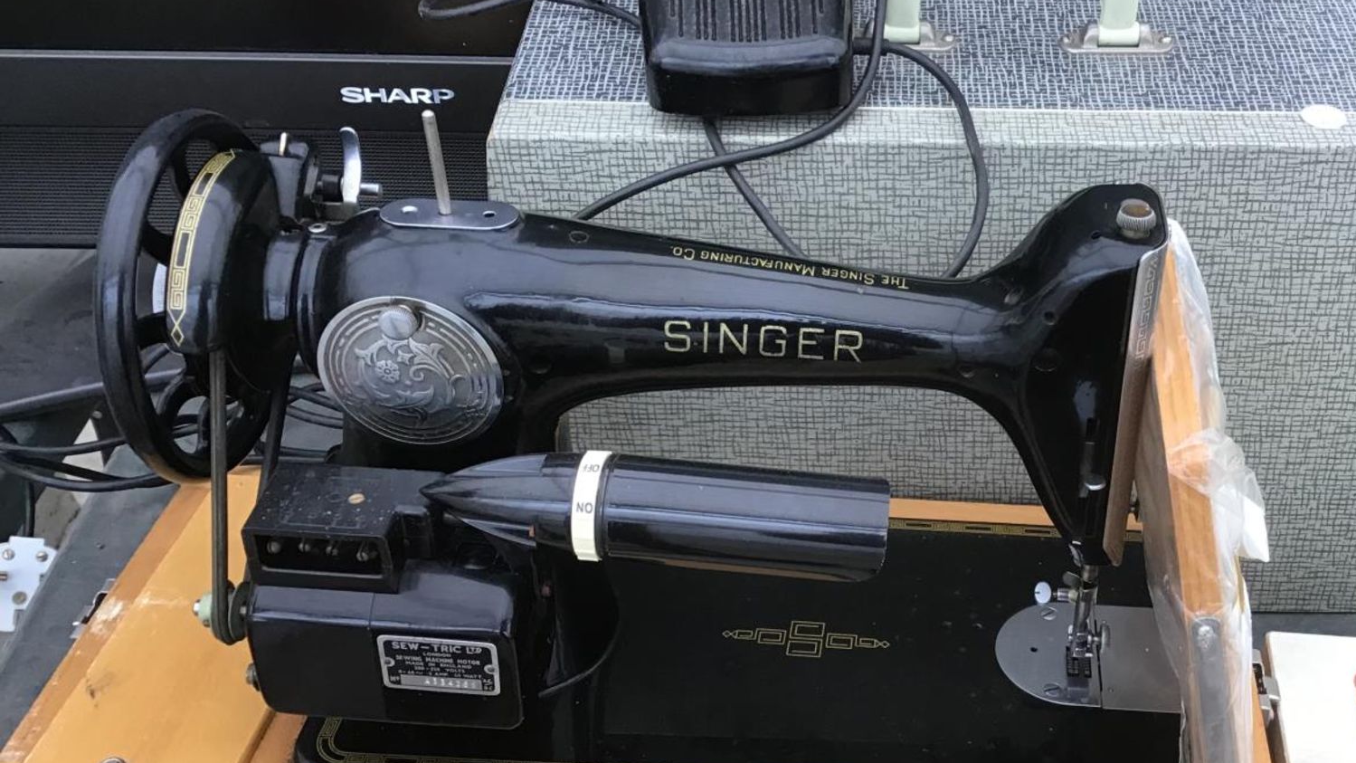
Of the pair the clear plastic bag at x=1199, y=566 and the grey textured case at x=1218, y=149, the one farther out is the grey textured case.
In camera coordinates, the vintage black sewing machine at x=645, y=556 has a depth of 0.85 metres.
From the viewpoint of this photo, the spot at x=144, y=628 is 0.98 metres away.
